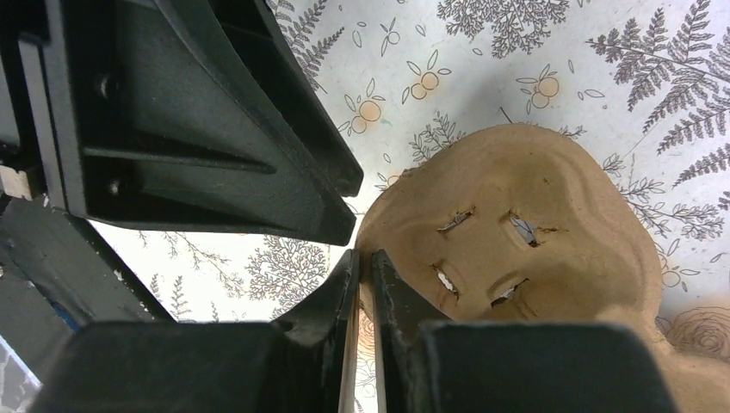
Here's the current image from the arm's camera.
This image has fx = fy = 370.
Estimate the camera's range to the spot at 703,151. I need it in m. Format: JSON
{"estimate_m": 0.178}

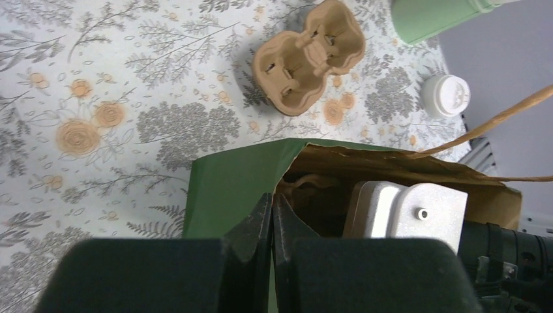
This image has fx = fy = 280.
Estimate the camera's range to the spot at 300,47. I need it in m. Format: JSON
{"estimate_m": 0.403}

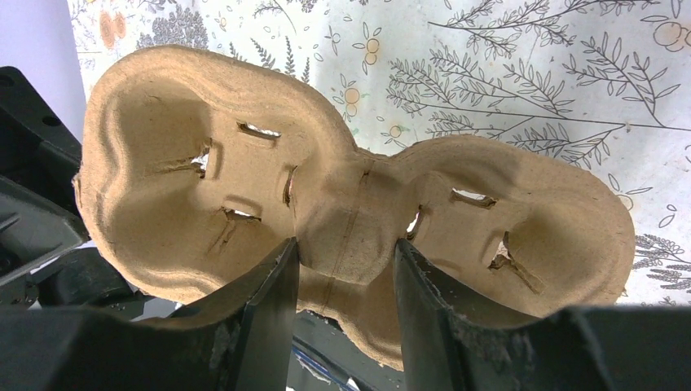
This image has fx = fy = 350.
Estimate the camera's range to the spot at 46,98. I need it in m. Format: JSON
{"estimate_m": 0.543}

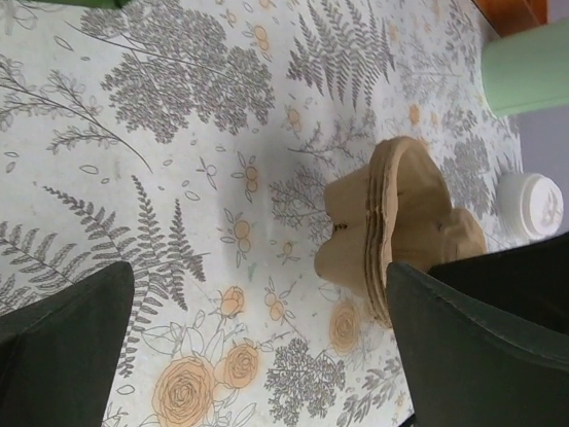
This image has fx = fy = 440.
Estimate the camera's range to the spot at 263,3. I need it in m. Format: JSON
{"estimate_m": 0.299}

